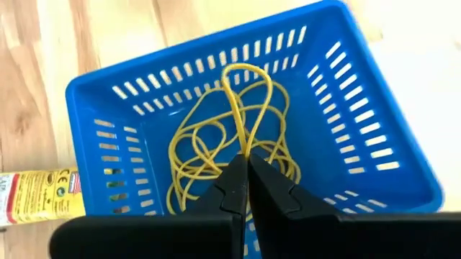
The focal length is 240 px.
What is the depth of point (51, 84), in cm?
18.3
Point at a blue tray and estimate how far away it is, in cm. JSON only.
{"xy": [374, 155], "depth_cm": 12.6}
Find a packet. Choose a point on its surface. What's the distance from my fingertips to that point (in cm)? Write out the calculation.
Where the fingertips would meet: pixel (252, 167), depth ≈ 10.9 cm
Packet: pixel (36, 198), depth ≈ 14.2 cm
Forward = object depth - fingertip depth = 14.2 - 10.9 = 3.3 cm
Right of the fingertips ≈ -12.9 cm
Down from the fingertips ≈ 2.5 cm
Total distance = sqrt(forward^2 + right^2 + down^2) = sqrt(3.3^2 + (-12.9)^2 + 2.5^2) = 13.5 cm
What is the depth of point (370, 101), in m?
0.119
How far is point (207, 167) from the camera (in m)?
0.155
